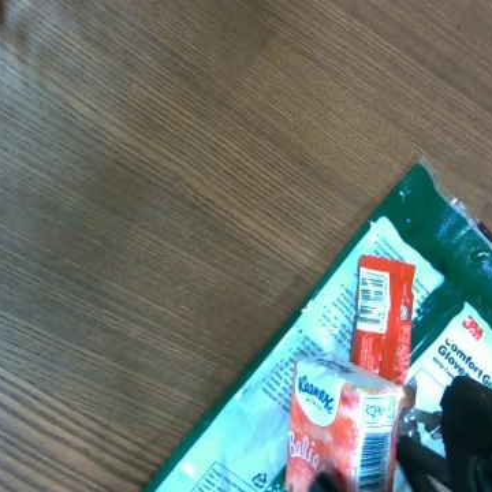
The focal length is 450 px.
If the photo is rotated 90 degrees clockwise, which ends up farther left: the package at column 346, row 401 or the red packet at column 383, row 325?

the package

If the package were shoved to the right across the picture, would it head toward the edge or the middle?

the edge

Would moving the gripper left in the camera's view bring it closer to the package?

no

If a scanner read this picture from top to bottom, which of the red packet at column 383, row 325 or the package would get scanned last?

the package

